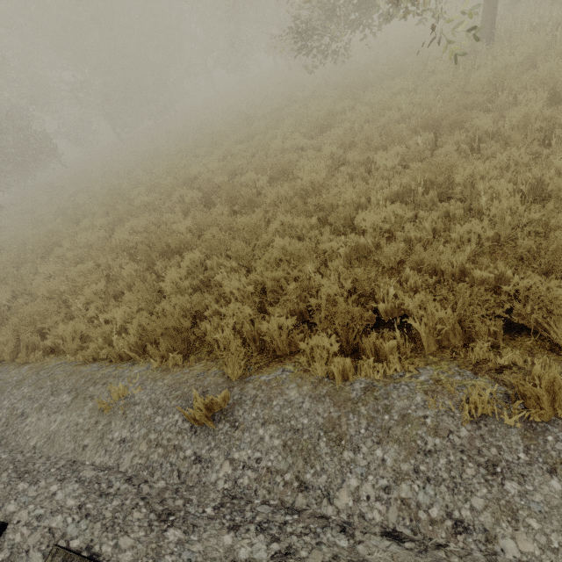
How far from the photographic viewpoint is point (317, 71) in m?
17.9

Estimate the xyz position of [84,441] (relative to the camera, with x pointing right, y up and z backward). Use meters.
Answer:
(-2.16, -1.76, -3.09)

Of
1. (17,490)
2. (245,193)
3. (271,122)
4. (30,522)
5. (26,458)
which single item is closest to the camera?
(30,522)

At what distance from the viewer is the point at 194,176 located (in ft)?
32.7

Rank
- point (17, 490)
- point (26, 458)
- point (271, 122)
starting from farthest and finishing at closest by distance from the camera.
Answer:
1. point (271, 122)
2. point (26, 458)
3. point (17, 490)

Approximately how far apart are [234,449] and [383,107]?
351 inches

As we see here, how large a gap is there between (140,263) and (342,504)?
18.4ft

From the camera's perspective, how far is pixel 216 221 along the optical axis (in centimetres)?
645

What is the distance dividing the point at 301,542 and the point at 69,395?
354 cm

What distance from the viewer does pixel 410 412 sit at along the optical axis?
222 centimetres

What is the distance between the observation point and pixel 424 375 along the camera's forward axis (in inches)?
102

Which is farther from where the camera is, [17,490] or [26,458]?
[26,458]

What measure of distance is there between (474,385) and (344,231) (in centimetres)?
344

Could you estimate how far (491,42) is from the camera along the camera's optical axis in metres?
9.06

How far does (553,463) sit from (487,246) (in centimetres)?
269

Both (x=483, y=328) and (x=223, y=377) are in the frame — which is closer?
(x=483, y=328)

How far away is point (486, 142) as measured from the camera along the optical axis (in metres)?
5.64

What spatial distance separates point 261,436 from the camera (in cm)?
248

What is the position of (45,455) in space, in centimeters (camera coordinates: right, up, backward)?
(-262, -194, -313)

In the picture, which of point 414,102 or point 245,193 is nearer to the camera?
point 245,193

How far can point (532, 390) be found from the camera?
196 centimetres
